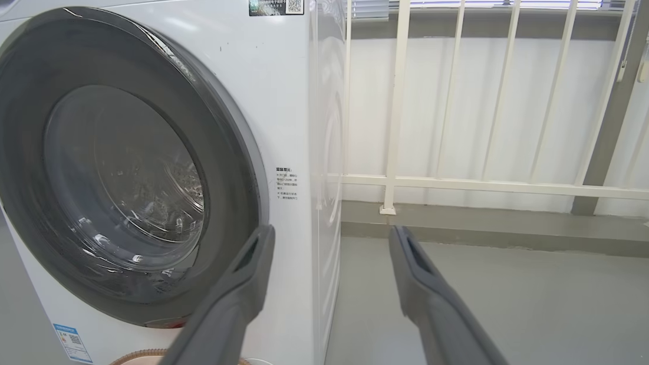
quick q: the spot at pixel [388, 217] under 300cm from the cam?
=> Yes
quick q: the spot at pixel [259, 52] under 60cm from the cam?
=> Yes
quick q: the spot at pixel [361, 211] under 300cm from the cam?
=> Yes
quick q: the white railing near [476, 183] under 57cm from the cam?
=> No
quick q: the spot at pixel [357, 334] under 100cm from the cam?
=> Yes
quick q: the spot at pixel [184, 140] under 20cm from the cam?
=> No
